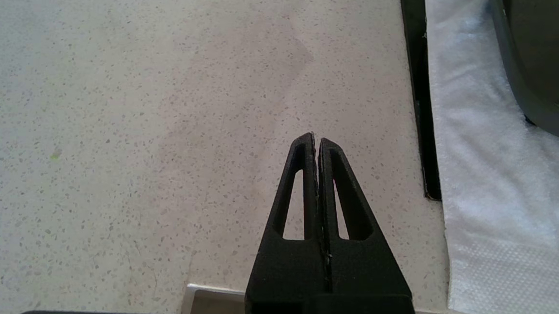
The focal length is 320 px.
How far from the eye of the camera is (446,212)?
1.013ft

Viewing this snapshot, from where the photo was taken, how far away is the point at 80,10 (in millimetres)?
446

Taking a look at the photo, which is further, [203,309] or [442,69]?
[442,69]

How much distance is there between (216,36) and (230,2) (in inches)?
3.06

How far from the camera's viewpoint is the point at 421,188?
0.323m

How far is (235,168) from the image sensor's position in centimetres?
32.9

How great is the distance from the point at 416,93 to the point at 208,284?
1.041ft

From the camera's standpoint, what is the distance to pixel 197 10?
452 mm

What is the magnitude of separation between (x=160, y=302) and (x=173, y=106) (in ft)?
0.685

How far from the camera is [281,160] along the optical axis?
13.14 inches

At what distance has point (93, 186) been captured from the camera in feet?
1.040

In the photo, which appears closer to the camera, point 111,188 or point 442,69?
point 111,188

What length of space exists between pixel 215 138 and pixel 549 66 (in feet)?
1.122

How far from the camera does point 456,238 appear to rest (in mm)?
298

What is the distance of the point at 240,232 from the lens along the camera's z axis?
297 millimetres

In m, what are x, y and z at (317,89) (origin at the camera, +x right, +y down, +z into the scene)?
(0.046, -0.083, 0.386)

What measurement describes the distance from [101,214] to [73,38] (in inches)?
10.33

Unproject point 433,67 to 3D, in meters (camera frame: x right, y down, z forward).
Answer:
(0.196, -0.114, 0.399)

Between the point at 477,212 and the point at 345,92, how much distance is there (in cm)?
19.2

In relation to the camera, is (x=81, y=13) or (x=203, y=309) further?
(x=81, y=13)

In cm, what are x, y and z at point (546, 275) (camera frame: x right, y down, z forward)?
(24.0, 10.7, 27.9)
